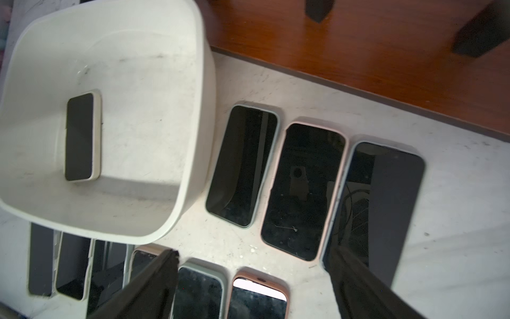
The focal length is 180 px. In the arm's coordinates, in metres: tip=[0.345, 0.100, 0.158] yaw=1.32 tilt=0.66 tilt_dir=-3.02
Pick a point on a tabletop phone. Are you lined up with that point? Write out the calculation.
Tabletop phone: pixel (259, 298)
Where the gripper would land if lowered straight down: (282, 215)
Offset right in the picture ≈ -0.030 m
Offset up in the picture ≈ -0.095 m
Picture right, in the arm's axes = (cos(yaw), sin(yaw)) = (cos(1.32), sin(1.32)) = (0.248, 0.969)
Picture up, in the arm's axes = (-sin(yaw), cos(yaw)) = (-0.969, 0.248)
Move = offset right · picture right + offset up · picture up = -0.030 · (0.248, 0.969) + (-0.095) · (-0.969, 0.248) = (0.085, -0.053) m
Goal = tip + move = (0.345, 0.100) + (0.085, -0.053) = (0.430, 0.047) m
Length of the move = √(0.085² + (-0.053)²) = 0.100 m
Lined up (within 0.02 m)? 0.100 ≥ 0.02, so no
